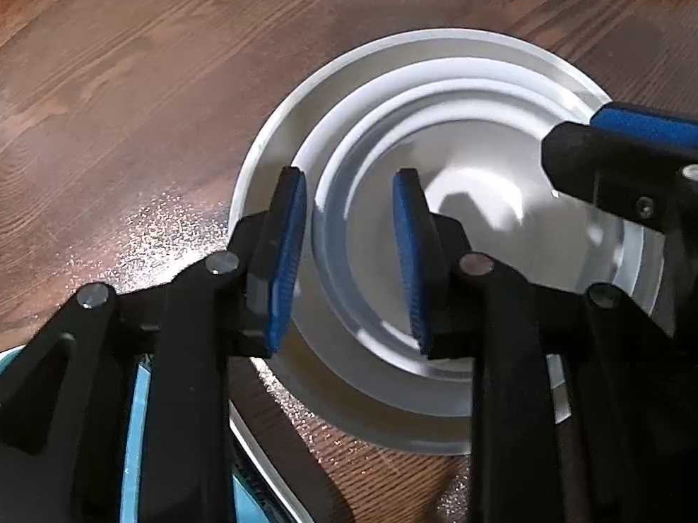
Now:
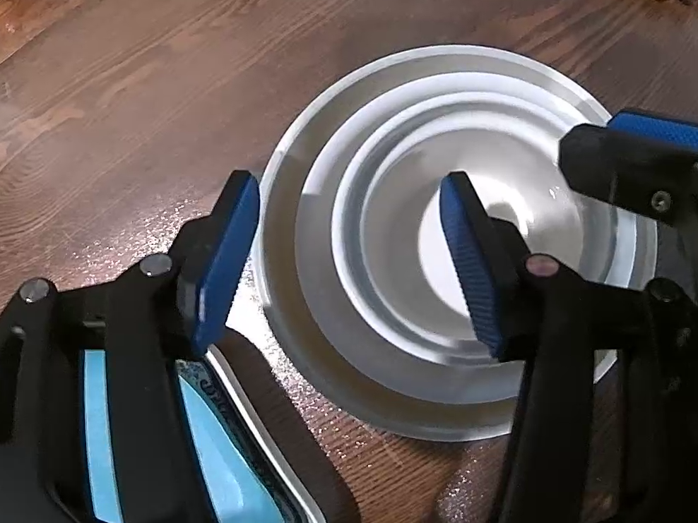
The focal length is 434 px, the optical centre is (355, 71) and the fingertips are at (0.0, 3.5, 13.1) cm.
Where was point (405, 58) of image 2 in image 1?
[394, 43]
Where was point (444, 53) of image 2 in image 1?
[436, 38]
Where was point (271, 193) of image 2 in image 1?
[249, 188]
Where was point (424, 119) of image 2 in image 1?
[414, 108]
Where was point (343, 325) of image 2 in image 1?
[325, 332]
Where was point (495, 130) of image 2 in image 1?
[491, 120]
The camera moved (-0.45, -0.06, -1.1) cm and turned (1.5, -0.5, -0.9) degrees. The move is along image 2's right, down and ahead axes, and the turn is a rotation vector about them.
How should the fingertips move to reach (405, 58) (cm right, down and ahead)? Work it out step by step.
In image 1: (394, 43)
Lens distortion: small
Without the rotation = (394, 43) rotated by (-1.5, 0.5, 0.9) degrees = (398, 55)
Shift in x = 398 - 405 = -7 px, too small to triangulate
Depth by eye ~ 16.5 cm
Right of the camera = (x - centre x) * depth / focal length = (405 - 355) * 16.5 / 434 = 1.9 cm
Down from the camera = (y - centre y) * depth / focal length = (58 - 71) * 16.5 / 434 = -0.5 cm
Offset = (right, down, depth) - fingertips = (1.9, -0.5, 16.5) - (0.0, 3.5, 13.1) = (1.9, -4.0, 3.4) cm
Between the fingers? no
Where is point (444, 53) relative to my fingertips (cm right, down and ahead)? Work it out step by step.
In image 1: (436, 38)
Lens distortion: small
Without the rotation = (436, 38) rotated by (-1.5, 0.5, 0.9) degrees = (440, 51)
Shift in x = 440 - 444 = -4 px, too small to triangulate
Depth by eye ~ 16.3 cm
Right of the camera = (x - centre x) * depth / focal length = (444 - 355) * 16.3 / 434 = 3.3 cm
Down from the camera = (y - centre y) * depth / focal length = (53 - 71) * 16.3 / 434 = -0.7 cm
Offset = (right, down, depth) - fingertips = (3.3, -0.7, 16.3) - (0.0, 3.5, 13.1) = (3.3, -4.2, 3.2) cm
Between the fingers? no
